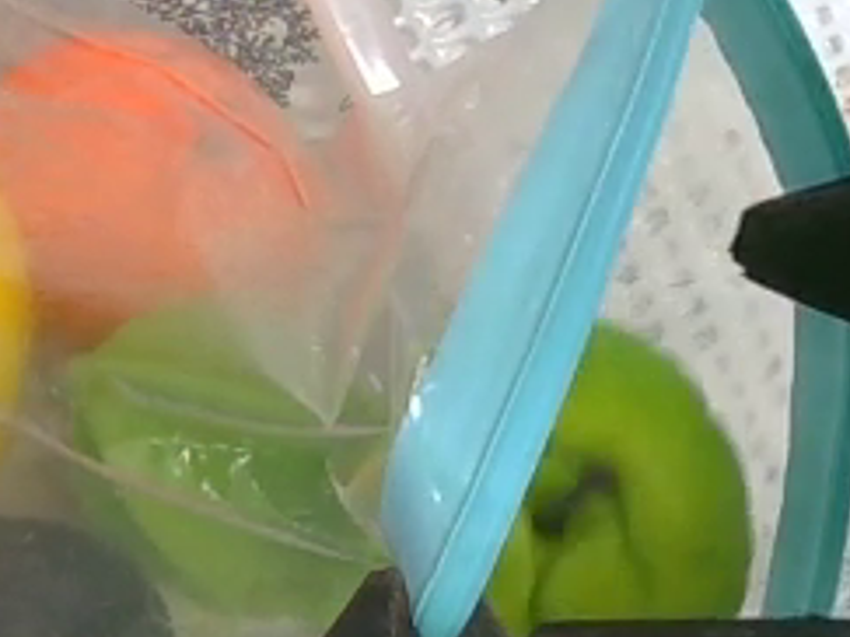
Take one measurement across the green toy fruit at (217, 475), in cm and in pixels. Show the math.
Real size ≈ 3.9 cm
Edge pixels: (160, 573), (272, 382)
Size in pixels = √((272 - 160)² + (573 - 382)²) = 221 px
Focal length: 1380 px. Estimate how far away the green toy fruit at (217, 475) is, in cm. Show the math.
Depth = focal length × real size / size in pixels = 1380 × 3.9 / 221 = 24.4 cm
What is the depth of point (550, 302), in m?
0.128
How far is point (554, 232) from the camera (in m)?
0.133
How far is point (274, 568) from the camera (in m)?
0.239
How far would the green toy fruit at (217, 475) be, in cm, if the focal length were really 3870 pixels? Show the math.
Depth = focal length × real size / size in pixels = 3870 × 3.9 / 221 = 68.3 cm
